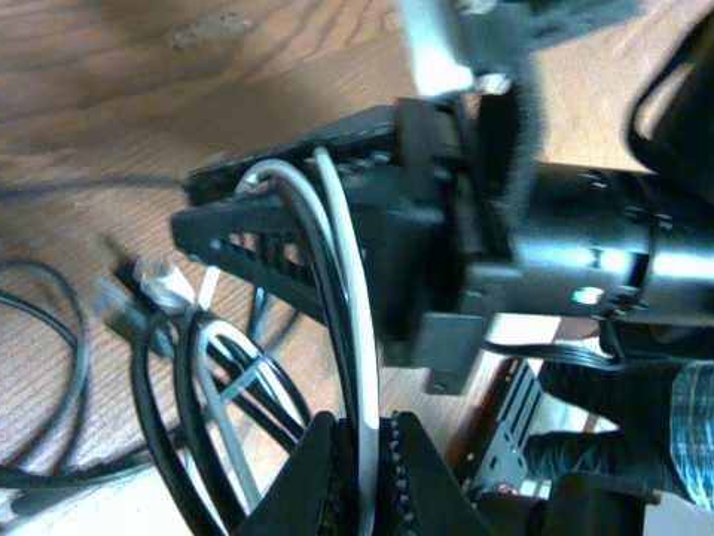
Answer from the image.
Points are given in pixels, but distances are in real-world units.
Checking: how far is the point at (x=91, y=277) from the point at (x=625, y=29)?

68.6 cm.

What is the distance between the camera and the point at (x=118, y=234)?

28.7 cm.

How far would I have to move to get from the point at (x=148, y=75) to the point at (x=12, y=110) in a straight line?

8.7 cm.

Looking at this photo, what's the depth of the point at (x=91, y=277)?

27.3 cm.

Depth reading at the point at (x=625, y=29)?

61.9 cm.

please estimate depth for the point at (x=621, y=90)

66.1 cm.

